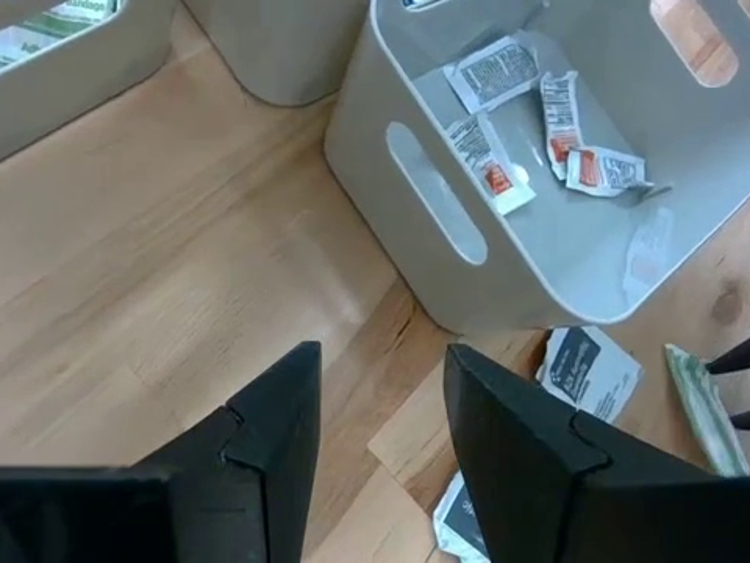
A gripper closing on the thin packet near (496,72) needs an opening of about 0.030 m.
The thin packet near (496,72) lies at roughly 0.277 m from the camera.
